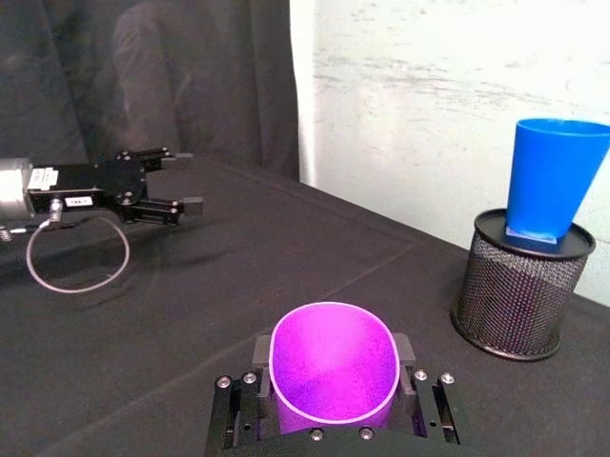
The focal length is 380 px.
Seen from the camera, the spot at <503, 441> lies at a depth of 9.4 inches.
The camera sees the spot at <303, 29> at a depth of 37.2 inches.
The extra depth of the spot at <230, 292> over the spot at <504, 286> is 4.2 inches.
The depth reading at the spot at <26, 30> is 24.4 inches.
